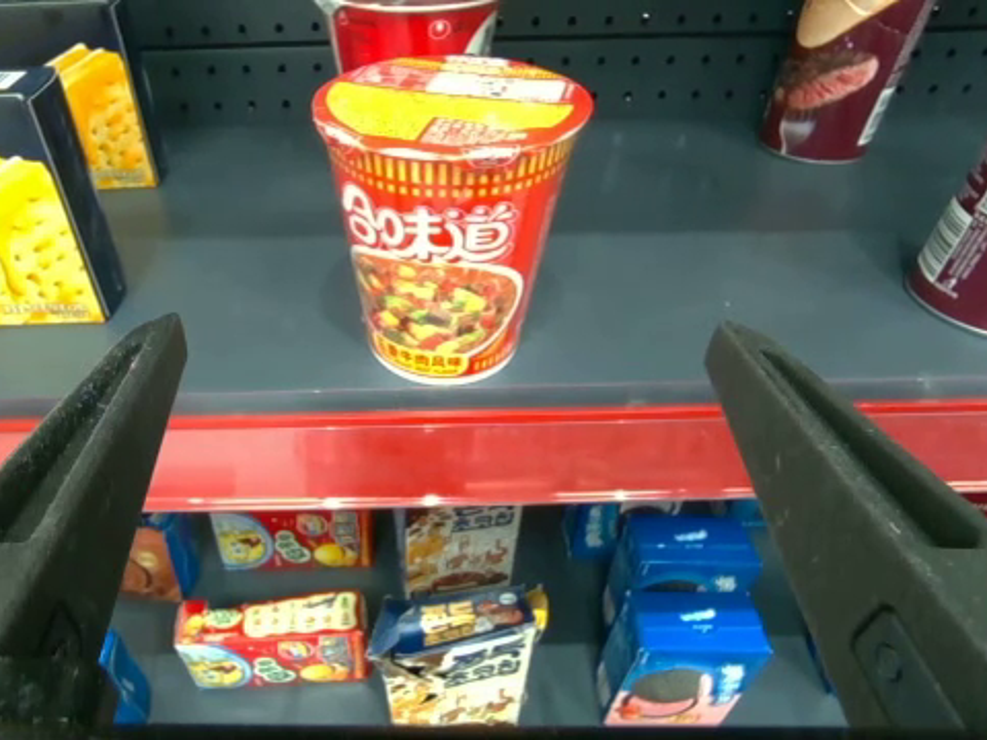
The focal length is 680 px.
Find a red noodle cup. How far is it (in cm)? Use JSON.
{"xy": [449, 130], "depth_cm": 19.9}
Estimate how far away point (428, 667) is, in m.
0.425
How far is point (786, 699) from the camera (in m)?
0.534
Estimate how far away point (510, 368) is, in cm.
25.9
